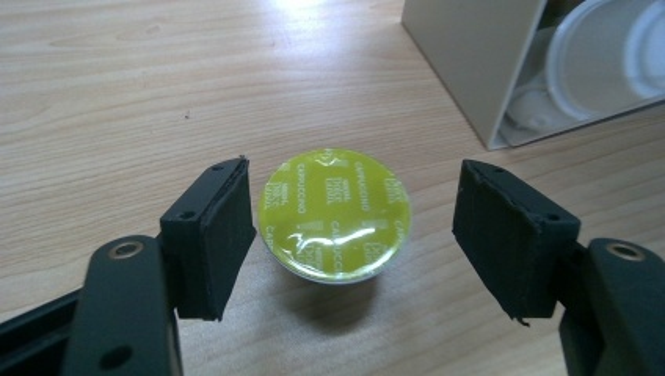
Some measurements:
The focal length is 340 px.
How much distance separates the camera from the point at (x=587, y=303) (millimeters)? 63 millimeters
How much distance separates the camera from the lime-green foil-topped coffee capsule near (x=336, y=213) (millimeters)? 117 millimeters
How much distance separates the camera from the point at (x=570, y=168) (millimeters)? 178 millimeters
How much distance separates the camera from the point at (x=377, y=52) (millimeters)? 225 millimeters
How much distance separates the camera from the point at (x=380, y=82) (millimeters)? 209 millimeters
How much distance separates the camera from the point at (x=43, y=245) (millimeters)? 145 millimeters
